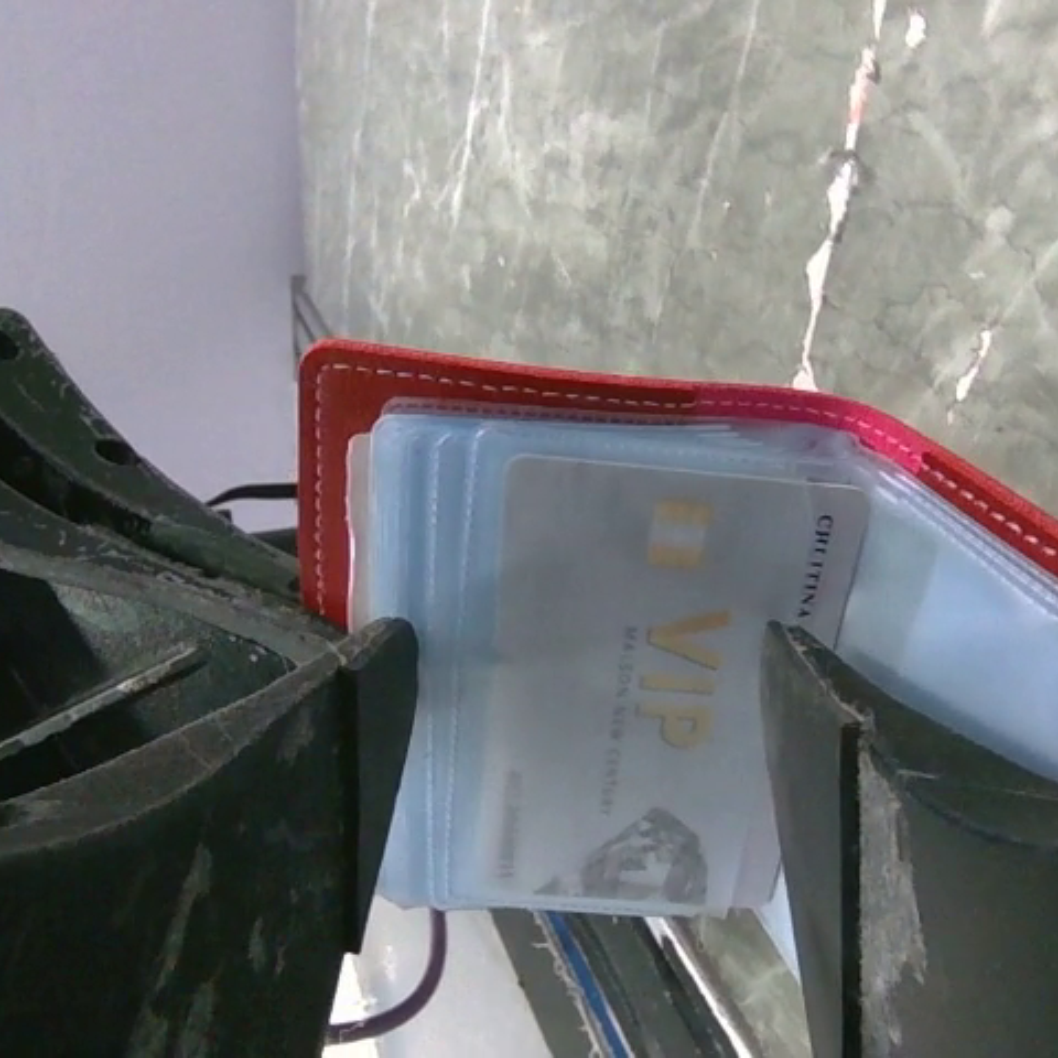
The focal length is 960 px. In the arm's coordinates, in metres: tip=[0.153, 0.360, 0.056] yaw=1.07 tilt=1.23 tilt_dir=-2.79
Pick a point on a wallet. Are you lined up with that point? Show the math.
Wallet: at (587, 519)
Going straight down, the gripper lands at: (584, 644)
Gap right in the picture ≈ 0.013 m
Gap up in the picture ≈ 0.023 m
Picture right, in the arm's axes = (cos(yaw), sin(yaw)) = (cos(1.07), sin(1.07)) = (0.480, 0.877)
Picture up, in the arm's axes = (-sin(yaw), cos(yaw)) = (-0.877, 0.480)
Move = gap right × picture right + gap up × picture up = 0.013 × (0.480, 0.877) + 0.023 × (-0.877, 0.480) = (-0.014, 0.022) m
Goal = tip + move = (0.153, 0.360) + (-0.014, 0.022) = (0.139, 0.382) m
Distance to move = √((-0.014)² + 0.022²) = 0.026 m
Lined up (within 0.02 m)? 0.026 ≥ 0.02, so no
